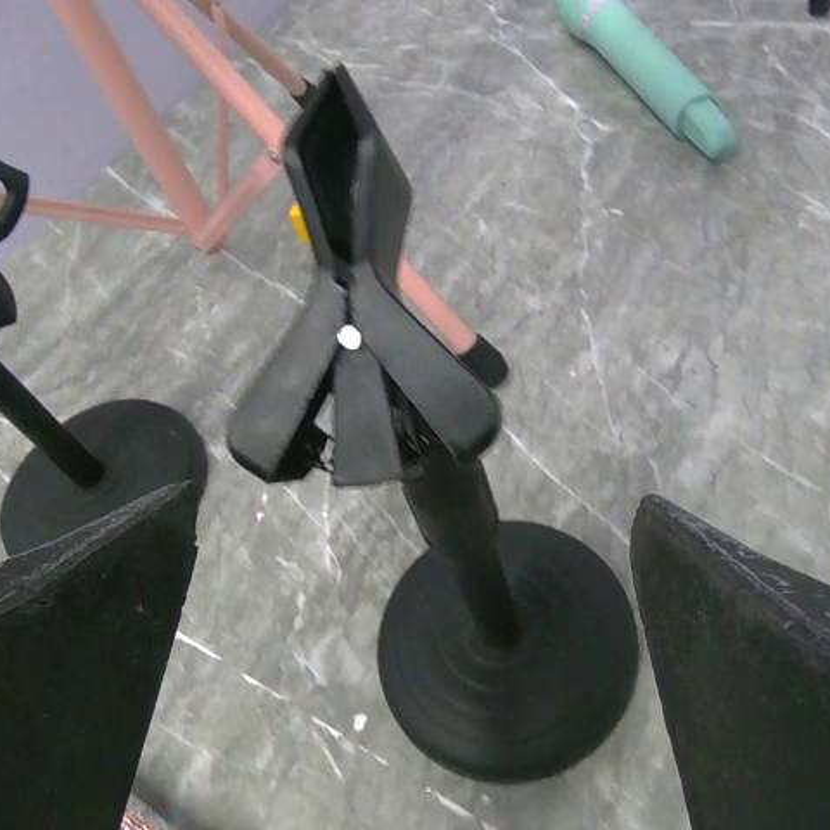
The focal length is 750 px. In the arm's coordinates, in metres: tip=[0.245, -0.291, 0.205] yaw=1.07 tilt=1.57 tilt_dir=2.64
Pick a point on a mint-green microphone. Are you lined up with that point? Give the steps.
Mint-green microphone: pixel (666, 82)
Spot straight below the gripper: (412, 507)
Gap right in the image ≈ 0.120 m
Gap up in the image ≈ 0.399 m
Image right, in the arm's axes = (cos(yaw), sin(yaw)) = (cos(1.07), sin(1.07)) = (0.480, 0.877)
Image up, in the arm's axes = (-sin(yaw), cos(yaw)) = (-0.877, 0.480)
Move = gap right × image right + gap up × image up = 0.120 × (0.480, 0.877) + 0.399 × (-0.877, 0.480) = (-0.292, 0.297) m
Target = tip + move = (0.245, -0.291) + (-0.292, 0.297) = (-0.047, 0.006) m
Length of the move = √((-0.292)² + 0.297²) = 0.417 m
Lined up (within 0.02 m)? 0.417 ≥ 0.02, so no
